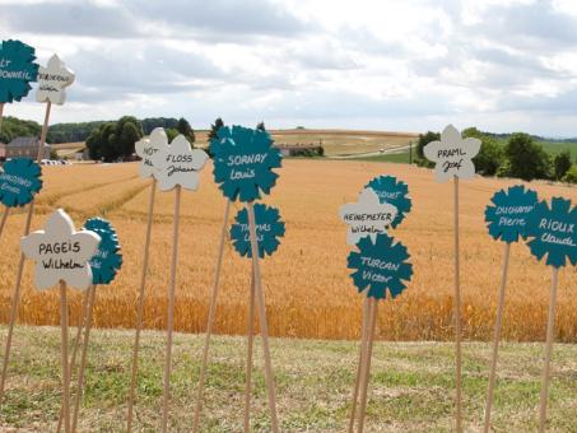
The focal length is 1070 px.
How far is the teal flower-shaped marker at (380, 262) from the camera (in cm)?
376.4
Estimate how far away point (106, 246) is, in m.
4.05
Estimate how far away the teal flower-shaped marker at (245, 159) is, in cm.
370.9
